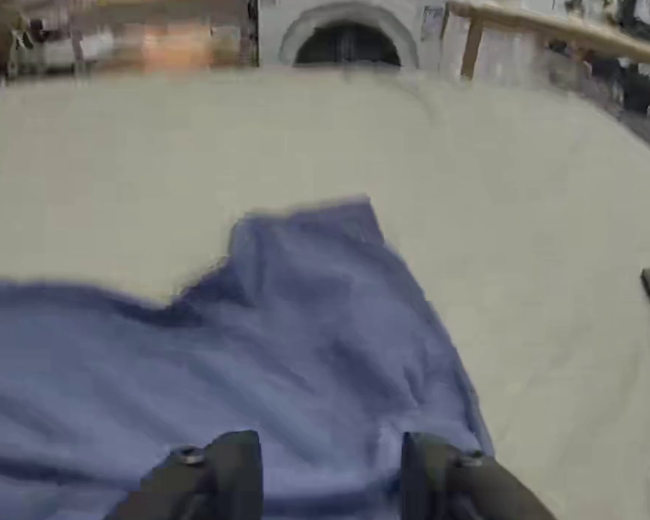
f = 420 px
- Quick check: how far is the spot at [305, 452] from the spot at [649, 89], in centimetres? Answer in a sentence.
- My estimate is 427.8 centimetres.
- Quick check: how far is the spot at [44, 39] from the spot at [353, 391], in centimetres? Answer in a sentence.
- My estimate is 439.3 centimetres.
- Quick check: how far is the spot at [554, 483] from the spot at [281, 374], in centimetres? Answer in a sentence.
- My estimate is 19.1 centimetres.
- Estimate the camera's range to the spot at [44, 39]. Answer in centimetres. Tell me briefly.
- About 303.5 centimetres from the camera.
- is the spot at [305, 452] further away than 10 centimetres from cam
Yes or no?
- Yes.
- Distance of the spot at [56, 398] from the lens, in centimetres? Tell me briefly.
- Looks like 23.7 centimetres.
